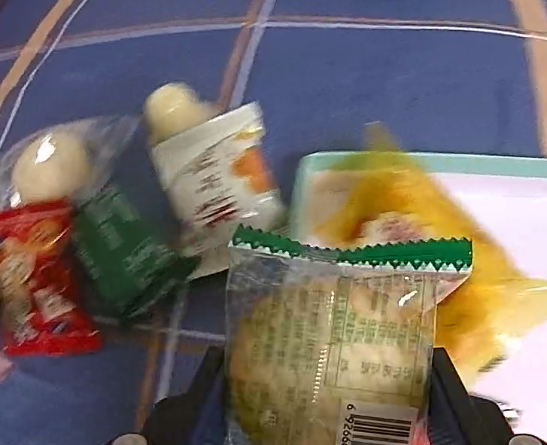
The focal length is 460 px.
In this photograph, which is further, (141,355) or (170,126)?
(170,126)

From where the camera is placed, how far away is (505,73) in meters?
0.264

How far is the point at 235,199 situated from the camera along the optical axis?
235mm

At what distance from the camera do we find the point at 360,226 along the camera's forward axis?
190 millimetres

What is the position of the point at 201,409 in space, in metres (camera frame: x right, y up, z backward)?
(-0.015, -0.038, -0.089)

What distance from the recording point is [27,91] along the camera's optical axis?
34.8 centimetres

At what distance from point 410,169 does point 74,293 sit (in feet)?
0.621

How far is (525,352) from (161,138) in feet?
0.754

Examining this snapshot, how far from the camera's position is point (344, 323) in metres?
0.107

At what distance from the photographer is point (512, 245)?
0.213 metres

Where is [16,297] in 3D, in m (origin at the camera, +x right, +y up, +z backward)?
(-0.133, -0.037, -0.209)

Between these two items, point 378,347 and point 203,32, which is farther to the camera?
point 203,32

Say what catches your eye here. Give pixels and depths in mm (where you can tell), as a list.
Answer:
- yellow packet (470,312): 164 mm
- white-orange pack (222,187): 241 mm
- blue plaid bench (389,59): 284 mm
- clear cookie packet (335,360)
- red cracker pack (35,284): 217 mm
- round pale bun (50,165): 246 mm

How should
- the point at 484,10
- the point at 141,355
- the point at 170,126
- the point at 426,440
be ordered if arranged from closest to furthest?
the point at 426,440 < the point at 141,355 < the point at 170,126 < the point at 484,10

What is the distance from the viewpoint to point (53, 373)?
0.749ft

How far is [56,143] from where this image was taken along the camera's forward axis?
0.826ft

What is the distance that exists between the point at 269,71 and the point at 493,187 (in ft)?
0.530

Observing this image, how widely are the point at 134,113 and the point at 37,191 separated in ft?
0.296
